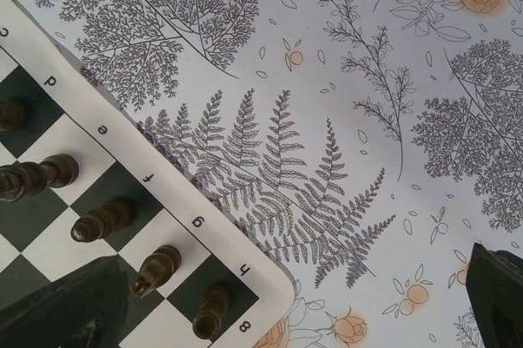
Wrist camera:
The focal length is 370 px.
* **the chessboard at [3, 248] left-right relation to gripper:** left
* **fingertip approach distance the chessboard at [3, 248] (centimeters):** 8
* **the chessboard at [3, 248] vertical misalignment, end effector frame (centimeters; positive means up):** -7
